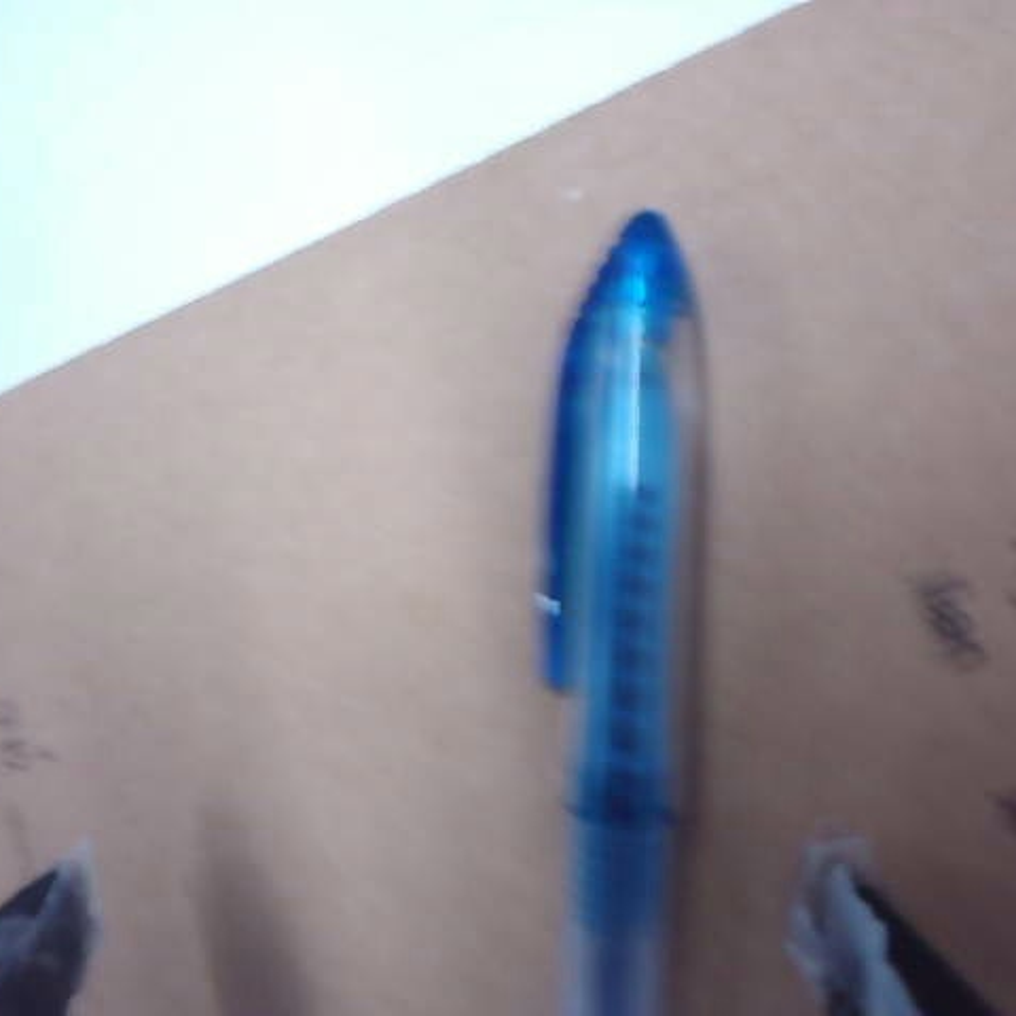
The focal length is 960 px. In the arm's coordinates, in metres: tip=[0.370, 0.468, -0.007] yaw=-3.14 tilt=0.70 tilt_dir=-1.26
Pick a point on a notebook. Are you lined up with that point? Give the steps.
Notebook: at (259, 638)
Spot straight below the gripper: (510, 818)
Offset right in the image ≈ -0.037 m
Offset up in the image ≈ 0.022 m
Image right, in the arm's axes = (cos(yaw), sin(yaw)) = (cos(-3.14), sin(-3.14)) = (-1.000, -0.002)
Image up, in the arm's axes = (-sin(yaw), cos(yaw)) = (0.002, -1.000)
Move = offset right × image right + offset up × image up = -0.037 × (-1.000, -0.002) + 0.022 × (0.002, -1.000) = (0.037, -0.022) m
New position = tip + move = (0.370, 0.468) + (0.037, -0.022) = (0.407, 0.446) m
Distance to move = √(0.037² + (-0.022)²) = 0.043 m
Lined up (within 0.02 m)? 0.043 ≥ 0.02, so no
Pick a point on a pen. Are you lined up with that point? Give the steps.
Pen: at (627, 638)
Spot straight below the gripper: (510, 818)
Offset right in the image ≈ 0.016 m
Offset up in the image ≈ 0.023 m
Image right, in the arm's axes = (cos(yaw), sin(yaw)) = (cos(-3.14), sin(-3.14)) = (-1.000, -0.002)
Image up, in the arm's axes = (-sin(yaw), cos(yaw)) = (0.002, -1.000)
Move = offset right × image right + offset up × image up = 0.016 × (-1.000, -0.002) + 0.023 × (0.002, -1.000) = (-0.016, -0.023) m
New position = tip + move = (0.370, 0.468) + (-0.016, -0.023) = (0.354, 0.445) m
Distance to move = √((-0.016)² + (-0.023)²) = 0.028 m
Lined up (within 0.02 m)? 0.028 ≥ 0.02, so no
